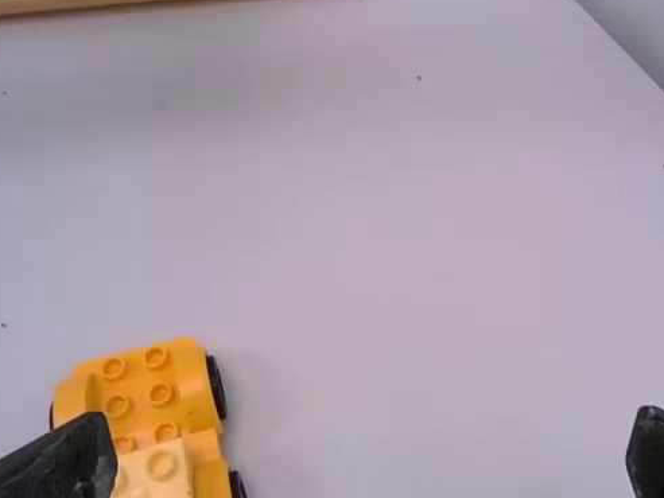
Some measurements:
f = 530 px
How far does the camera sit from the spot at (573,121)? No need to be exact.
The spot at (573,121) has a depth from the camera of 348 millimeters.

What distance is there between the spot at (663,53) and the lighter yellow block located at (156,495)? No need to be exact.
The distance of the spot at (663,53) from the lighter yellow block located at (156,495) is about 457 millimeters.

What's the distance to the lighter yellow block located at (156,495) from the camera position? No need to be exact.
Seen from the camera, the lighter yellow block located at (156,495) lies at a depth of 172 millimeters.

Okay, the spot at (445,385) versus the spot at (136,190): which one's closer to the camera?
Of the spot at (445,385) and the spot at (136,190), the lower depth value goes to the spot at (445,385).

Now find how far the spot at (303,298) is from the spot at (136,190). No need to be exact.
The 3D distance between the spot at (136,190) and the spot at (303,298) comes to 114 millimeters.

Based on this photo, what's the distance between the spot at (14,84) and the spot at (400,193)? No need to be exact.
Between the spot at (14,84) and the spot at (400,193), the distance is 251 millimeters.

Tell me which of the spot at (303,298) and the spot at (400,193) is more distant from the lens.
Between the spot at (400,193) and the spot at (303,298), the one that lies farther from the camera is the spot at (400,193).

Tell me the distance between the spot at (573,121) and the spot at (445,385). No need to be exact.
From the spot at (573,121) to the spot at (445,385) it is 217 millimeters.

